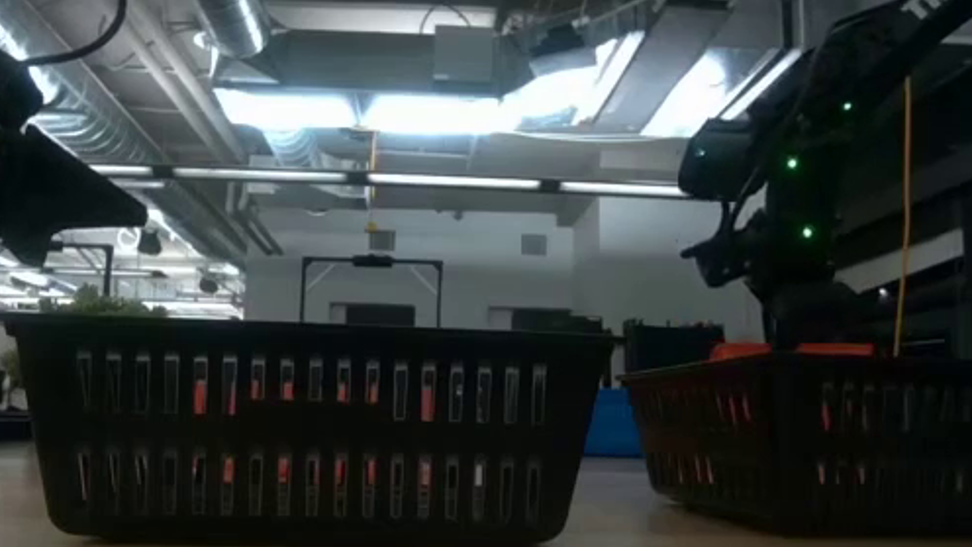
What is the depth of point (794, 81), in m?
0.524
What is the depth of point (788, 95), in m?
0.530
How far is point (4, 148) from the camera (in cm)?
37.3
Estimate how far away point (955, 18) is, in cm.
48.7
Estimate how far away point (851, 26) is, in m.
0.511
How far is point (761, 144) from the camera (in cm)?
56.1
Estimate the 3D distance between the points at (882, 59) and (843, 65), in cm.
2.6
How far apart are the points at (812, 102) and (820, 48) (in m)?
0.041
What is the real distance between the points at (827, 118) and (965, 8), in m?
0.108
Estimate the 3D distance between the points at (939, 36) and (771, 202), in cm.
16.4
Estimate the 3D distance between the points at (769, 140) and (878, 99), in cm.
8.7
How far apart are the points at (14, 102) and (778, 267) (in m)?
0.611
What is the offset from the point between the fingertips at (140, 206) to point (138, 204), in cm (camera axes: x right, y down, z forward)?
0.2, 0.0, -0.6
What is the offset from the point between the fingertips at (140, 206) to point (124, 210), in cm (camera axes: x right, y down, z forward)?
-0.5, 0.5, -1.1
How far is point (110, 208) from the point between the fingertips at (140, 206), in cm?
2.0
